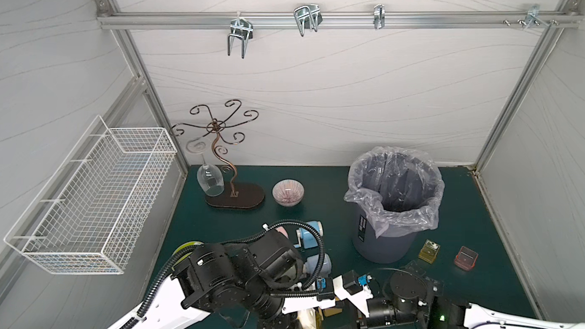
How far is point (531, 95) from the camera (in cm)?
97.9
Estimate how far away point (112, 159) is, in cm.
78.9
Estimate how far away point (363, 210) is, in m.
0.803
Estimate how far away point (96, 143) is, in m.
0.735
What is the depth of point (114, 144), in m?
0.796
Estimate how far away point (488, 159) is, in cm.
120.5
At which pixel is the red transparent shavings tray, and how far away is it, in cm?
(466, 259), 97.5 cm
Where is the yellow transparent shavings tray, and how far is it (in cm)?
(429, 251), 99.5 cm
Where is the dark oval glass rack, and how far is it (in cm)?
(249, 196), 113.3 cm
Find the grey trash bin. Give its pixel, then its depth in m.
(368, 249), 0.980 m
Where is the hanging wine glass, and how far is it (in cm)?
(210, 179), 91.4 cm
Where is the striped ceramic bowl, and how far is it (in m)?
(287, 192), 1.135 m
